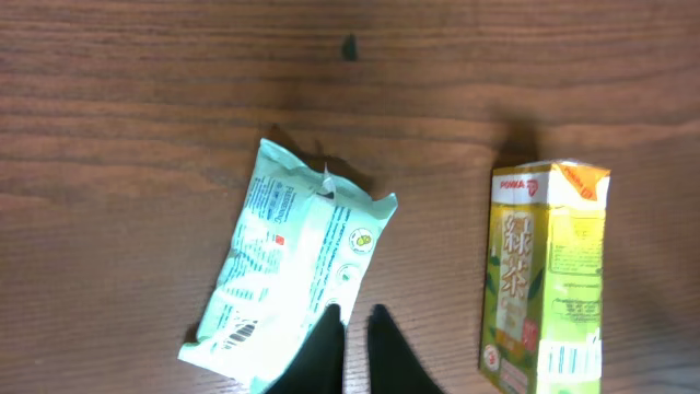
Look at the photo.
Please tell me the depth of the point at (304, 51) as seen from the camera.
approximately 8.4 in
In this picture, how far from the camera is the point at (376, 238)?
approximately 7.4 in
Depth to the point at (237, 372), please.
approximately 7.7 in
